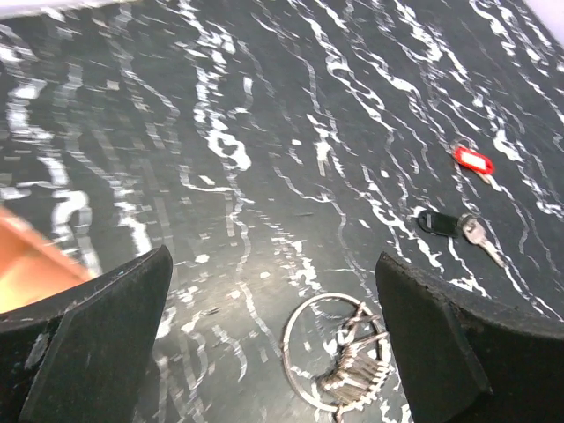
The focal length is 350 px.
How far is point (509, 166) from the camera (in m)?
0.38
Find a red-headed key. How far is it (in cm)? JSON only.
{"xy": [473, 160], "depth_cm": 36.3}
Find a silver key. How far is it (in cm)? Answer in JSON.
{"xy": [481, 238], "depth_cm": 33.2}
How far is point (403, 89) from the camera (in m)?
0.38
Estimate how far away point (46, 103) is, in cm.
26.8
